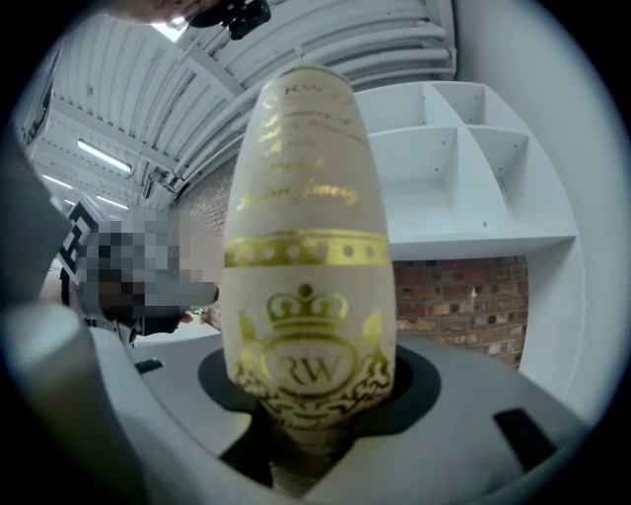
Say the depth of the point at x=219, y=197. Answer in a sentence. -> The distance between the lens and the point at x=219, y=197 is 134.4cm.
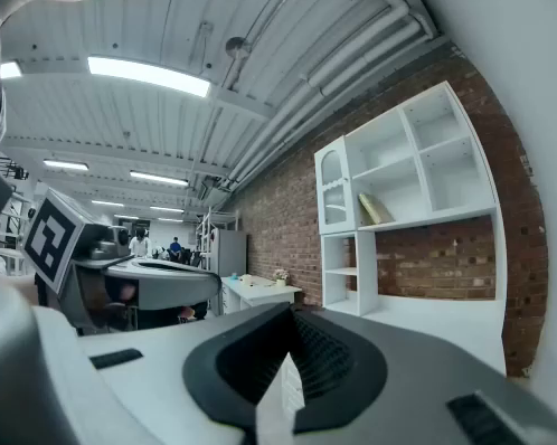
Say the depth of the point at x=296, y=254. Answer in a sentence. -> The distance between the lens and the point at x=296, y=254 is 187.0cm.
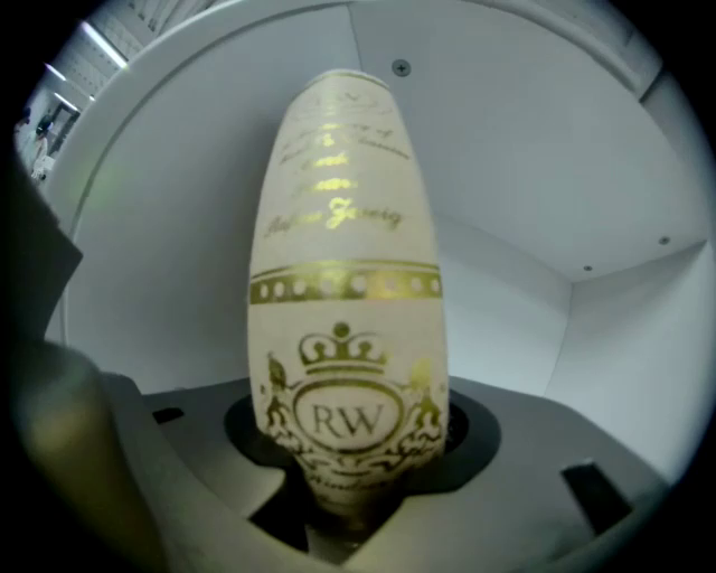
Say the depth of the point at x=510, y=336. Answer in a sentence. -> The distance between the lens and the point at x=510, y=336 is 19.3cm.
